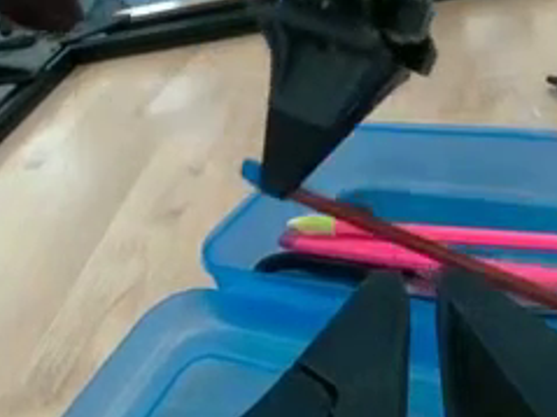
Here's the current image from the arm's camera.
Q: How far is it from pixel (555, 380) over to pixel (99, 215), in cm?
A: 44.9 cm
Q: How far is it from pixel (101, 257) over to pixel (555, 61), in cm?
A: 33.4 cm
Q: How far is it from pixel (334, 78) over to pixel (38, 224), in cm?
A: 28.0 cm
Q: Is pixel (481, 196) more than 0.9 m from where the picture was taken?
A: Nope
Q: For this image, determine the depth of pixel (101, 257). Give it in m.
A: 0.450 m
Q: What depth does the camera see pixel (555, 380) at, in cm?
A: 7.0 cm
